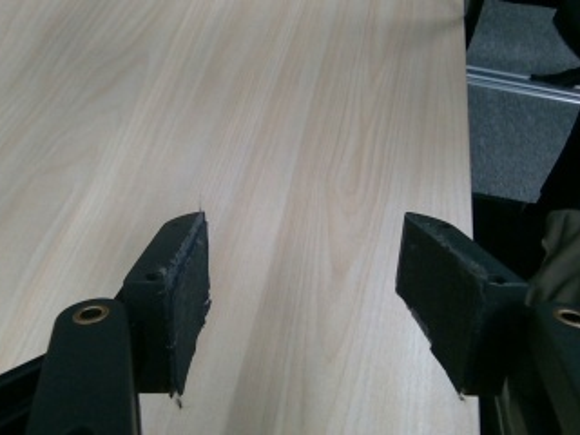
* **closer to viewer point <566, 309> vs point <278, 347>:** Point <566, 309>
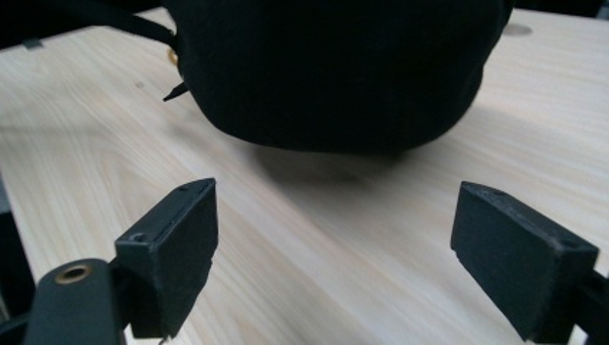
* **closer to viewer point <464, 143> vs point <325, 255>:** Point <325, 255>
